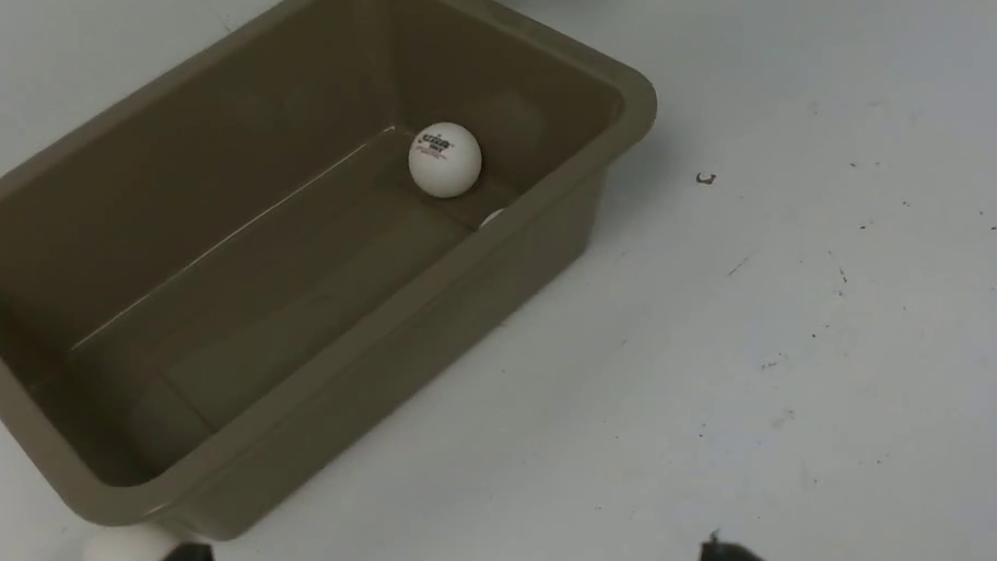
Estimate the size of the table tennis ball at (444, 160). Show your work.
Actual span ≈ 4.1 cm
Edges: (444, 123), (444, 197)
Span in the image = 197 - 123 = 74 px
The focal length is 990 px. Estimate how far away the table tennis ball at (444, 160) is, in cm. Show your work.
Distance from the camera = focal length × actual span / span in the image = 990 × 4.1 / 74 = 54.9 cm
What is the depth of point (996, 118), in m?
0.561
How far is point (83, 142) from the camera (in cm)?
48.3
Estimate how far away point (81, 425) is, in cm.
44.8
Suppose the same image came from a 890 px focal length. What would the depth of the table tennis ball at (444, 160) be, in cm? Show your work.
Distance from the camera = focal length × actual span / span in the image = 890 × 4.1 / 74 = 49.3 cm
